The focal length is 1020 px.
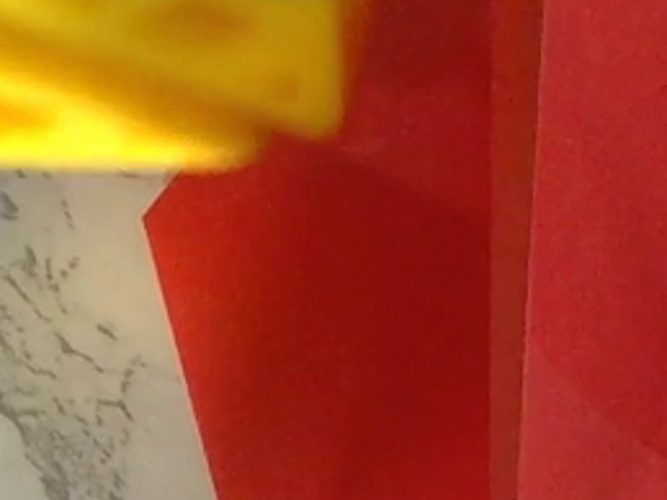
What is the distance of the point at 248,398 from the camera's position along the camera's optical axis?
122mm

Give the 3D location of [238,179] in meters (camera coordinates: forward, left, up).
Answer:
(0.138, 0.012, 0.009)

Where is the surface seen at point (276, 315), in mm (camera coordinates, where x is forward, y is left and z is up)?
(128, 7, -8)

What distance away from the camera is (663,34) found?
0.158 metres

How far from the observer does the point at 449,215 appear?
0.449 ft

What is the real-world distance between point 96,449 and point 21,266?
0.087 feet

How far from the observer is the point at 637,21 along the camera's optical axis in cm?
16.0

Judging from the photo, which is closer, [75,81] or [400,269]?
[75,81]

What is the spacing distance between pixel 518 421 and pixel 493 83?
55 millimetres

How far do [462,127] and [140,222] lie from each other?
4.6 centimetres

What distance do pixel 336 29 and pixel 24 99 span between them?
0.105 feet

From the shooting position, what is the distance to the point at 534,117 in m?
0.148

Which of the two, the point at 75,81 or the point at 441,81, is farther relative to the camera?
the point at 441,81

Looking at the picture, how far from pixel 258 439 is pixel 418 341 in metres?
0.023

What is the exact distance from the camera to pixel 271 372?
0.406 ft

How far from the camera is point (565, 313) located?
0.131 meters

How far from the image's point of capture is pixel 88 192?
13.8 centimetres

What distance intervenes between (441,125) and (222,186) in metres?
0.032

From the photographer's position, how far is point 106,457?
11.9cm

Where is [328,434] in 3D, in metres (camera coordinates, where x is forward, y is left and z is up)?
(0.119, 0.000, -0.022)
